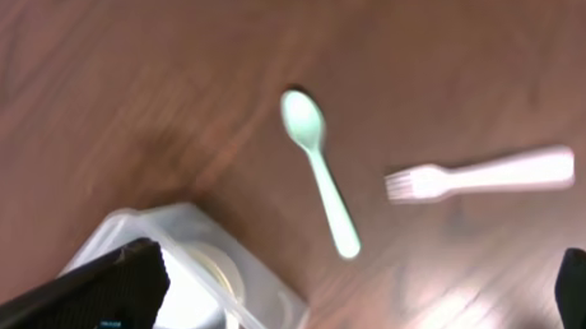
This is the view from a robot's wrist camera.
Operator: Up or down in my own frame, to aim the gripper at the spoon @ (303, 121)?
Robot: down
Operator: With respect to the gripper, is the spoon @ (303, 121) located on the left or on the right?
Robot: left
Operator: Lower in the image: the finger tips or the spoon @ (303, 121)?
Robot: the finger tips
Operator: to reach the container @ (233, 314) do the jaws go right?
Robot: no
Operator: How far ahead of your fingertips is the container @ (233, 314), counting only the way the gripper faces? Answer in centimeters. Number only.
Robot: 14.8
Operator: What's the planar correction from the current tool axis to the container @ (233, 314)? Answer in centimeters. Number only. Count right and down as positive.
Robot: -9.1, 18.2
